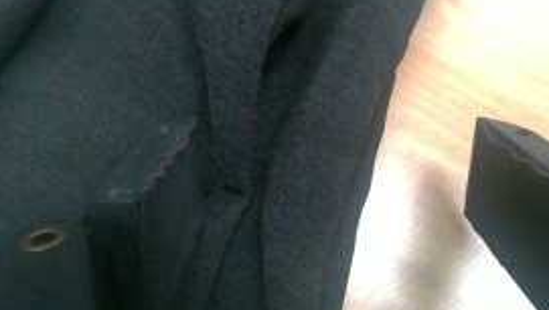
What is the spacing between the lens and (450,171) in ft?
0.43

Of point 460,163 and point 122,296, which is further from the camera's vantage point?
point 460,163

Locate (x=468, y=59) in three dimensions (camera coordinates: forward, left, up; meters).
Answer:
(0.139, -0.064, 0.031)

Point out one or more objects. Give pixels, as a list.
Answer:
- skirt (51,31)

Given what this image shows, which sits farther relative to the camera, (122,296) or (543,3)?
(543,3)

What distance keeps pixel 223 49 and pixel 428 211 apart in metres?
0.08

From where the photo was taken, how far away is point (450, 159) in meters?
0.13

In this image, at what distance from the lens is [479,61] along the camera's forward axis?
0.14m

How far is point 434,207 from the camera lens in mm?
126

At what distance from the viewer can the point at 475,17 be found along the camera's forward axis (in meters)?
0.14

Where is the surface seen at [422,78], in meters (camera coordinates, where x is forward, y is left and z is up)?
(0.130, -0.045, 0.023)

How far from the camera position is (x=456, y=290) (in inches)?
4.94

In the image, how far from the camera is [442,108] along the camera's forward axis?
13.4 cm

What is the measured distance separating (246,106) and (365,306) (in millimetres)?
61

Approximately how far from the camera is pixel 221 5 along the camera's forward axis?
135 mm
